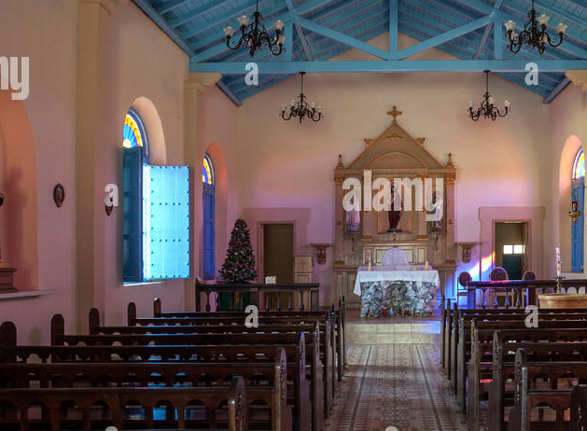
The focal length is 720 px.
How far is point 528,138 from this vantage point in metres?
15.3

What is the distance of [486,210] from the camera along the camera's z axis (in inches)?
601

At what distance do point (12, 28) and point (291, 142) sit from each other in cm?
945

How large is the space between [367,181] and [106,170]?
25.3 feet

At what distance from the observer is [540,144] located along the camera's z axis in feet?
50.1

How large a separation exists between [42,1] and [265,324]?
3772mm

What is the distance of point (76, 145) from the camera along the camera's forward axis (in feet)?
26.7

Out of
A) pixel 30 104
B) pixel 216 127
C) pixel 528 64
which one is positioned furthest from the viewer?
pixel 216 127

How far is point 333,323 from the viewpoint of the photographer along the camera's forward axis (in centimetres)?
792

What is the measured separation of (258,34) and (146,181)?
104 inches

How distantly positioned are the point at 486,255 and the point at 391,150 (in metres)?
3.07

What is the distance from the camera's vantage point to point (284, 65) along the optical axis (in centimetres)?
1204

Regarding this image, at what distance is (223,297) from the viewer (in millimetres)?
11855

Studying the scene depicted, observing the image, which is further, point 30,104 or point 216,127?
point 216,127

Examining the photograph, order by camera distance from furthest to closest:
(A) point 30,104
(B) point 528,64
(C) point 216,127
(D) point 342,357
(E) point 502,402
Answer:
(C) point 216,127 > (B) point 528,64 > (D) point 342,357 > (A) point 30,104 > (E) point 502,402

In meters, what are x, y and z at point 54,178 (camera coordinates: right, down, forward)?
(-2.36, -0.36, 7.62)

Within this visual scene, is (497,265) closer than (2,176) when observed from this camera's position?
No

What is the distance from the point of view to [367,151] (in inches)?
609

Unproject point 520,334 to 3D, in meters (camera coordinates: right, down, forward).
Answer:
(1.71, 0.90, 5.24)

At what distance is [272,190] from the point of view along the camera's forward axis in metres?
15.9

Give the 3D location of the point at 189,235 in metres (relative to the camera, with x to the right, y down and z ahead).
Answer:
(-1.45, 0.30, 10.65)

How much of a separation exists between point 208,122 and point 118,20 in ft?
14.4

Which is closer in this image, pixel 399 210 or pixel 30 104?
pixel 30 104
